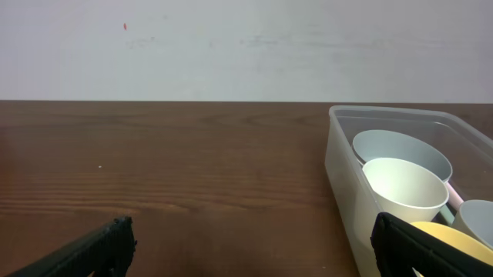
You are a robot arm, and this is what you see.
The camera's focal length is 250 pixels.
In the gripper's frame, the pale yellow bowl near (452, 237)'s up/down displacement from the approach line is 0.08 m down.
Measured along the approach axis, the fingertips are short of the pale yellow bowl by 0.07 m.
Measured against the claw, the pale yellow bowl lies right.
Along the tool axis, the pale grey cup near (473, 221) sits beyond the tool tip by 0.09 m.
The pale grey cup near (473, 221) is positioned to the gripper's right.
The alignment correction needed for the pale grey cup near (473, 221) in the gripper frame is 0.19 m right and 0.08 m down.
